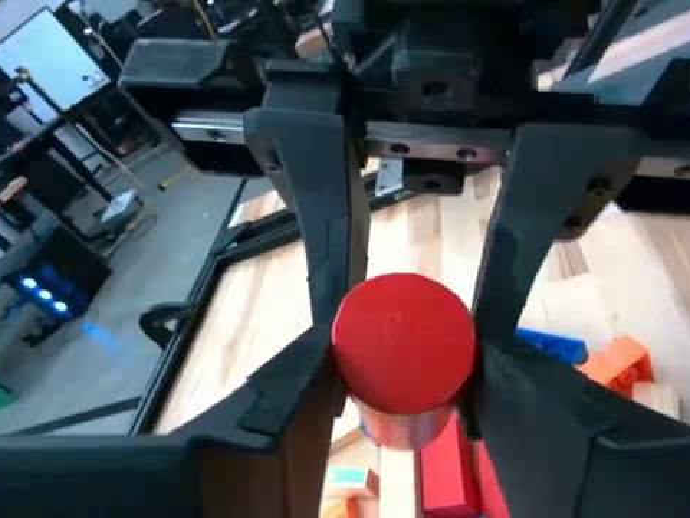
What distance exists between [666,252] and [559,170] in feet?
1.087

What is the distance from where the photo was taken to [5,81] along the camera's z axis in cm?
392.6

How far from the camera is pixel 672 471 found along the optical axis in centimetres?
4.4

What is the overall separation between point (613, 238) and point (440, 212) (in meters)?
0.204

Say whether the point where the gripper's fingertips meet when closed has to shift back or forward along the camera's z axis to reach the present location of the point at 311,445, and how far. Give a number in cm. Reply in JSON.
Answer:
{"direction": "back", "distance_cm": 3.5}

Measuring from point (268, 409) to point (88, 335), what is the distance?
343.4cm

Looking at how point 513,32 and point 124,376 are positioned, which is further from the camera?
point 124,376

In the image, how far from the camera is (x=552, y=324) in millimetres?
374

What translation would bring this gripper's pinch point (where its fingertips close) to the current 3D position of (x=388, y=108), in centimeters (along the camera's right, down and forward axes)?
(0.0, -6.3, 2.4)

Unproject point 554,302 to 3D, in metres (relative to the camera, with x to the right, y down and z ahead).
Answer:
(0.176, 0.037, 0.387)

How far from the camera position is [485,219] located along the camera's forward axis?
0.508 metres

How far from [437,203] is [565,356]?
0.291 metres

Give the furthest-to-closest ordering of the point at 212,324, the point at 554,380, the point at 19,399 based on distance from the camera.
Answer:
1. the point at 19,399
2. the point at 212,324
3. the point at 554,380

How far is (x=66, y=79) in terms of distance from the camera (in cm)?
433.8

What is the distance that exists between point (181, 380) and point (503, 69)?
0.564 metres

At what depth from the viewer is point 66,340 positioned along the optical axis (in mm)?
3174

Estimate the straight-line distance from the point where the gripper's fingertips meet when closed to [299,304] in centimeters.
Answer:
47.2

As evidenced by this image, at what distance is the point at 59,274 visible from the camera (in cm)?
330.2

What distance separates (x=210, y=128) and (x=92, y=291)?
381.9 centimetres

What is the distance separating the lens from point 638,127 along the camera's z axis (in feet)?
0.397

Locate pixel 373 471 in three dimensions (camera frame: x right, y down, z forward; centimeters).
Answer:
(2.1, 15.7, 34.2)

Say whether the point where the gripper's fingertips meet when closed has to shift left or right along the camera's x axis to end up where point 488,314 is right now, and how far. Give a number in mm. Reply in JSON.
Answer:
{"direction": "right", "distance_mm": 22}

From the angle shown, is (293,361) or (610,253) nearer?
(293,361)

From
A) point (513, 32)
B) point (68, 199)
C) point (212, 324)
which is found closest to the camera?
point (513, 32)

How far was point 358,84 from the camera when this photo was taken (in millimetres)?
130

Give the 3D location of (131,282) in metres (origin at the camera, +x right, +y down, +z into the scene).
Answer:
(-1.519, 0.170, 3.337)

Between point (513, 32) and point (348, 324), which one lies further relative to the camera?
point (513, 32)
